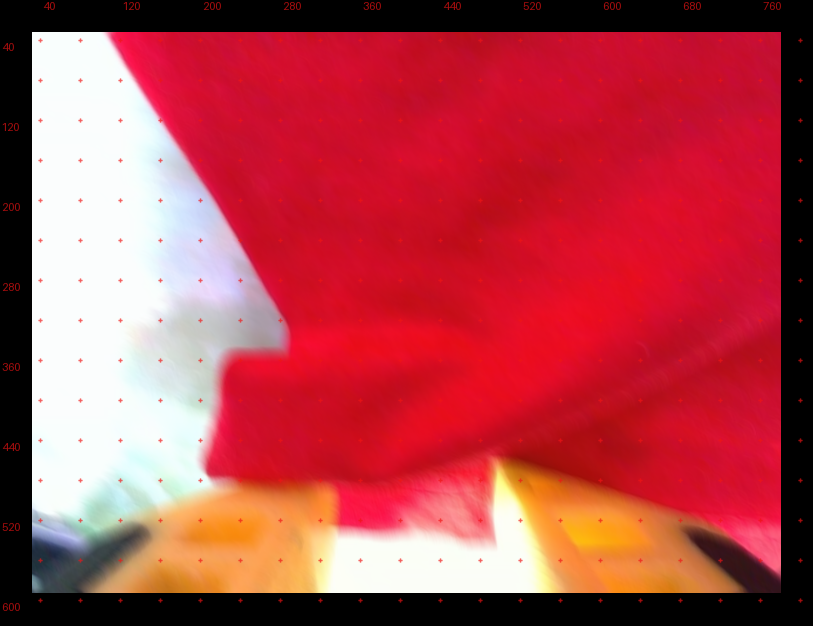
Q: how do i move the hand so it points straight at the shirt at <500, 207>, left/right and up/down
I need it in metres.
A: 0.014 meters to the right; 0.052 meters up
